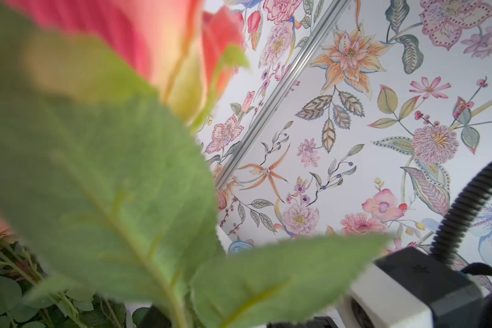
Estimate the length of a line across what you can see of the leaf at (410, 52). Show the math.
Real size ≈ 10.0 cm
Opposite edges: (405, 34), (415, 69)
Size in pixels = sqrt((415 - 405)^2 + (69 - 34)^2) = 36 px
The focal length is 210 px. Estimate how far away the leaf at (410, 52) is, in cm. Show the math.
Distance = focal length * real size / size in pixels = 210 * 10.0 / 36 = 58.3 cm
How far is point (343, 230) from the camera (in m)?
0.665
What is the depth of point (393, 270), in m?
0.095
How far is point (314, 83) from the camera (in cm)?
70.7
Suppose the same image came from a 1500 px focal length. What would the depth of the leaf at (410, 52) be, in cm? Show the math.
Distance = focal length * real size / size in pixels = 1500 * 10.0 / 36 = 416.7 cm
